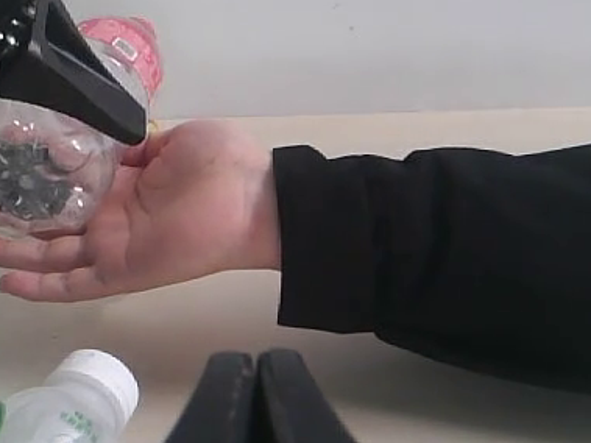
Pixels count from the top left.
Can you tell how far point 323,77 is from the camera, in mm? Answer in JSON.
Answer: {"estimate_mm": 688}
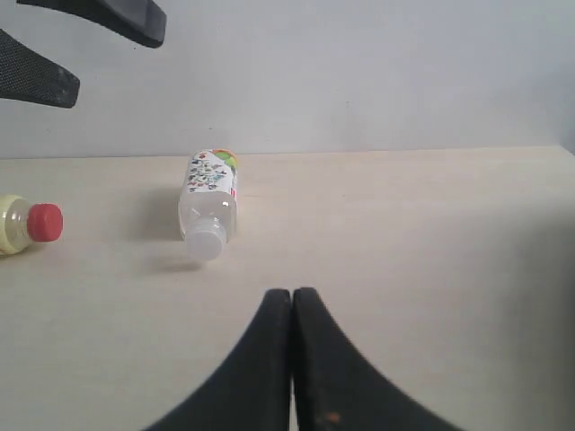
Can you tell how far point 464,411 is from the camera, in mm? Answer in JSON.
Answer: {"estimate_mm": 320}
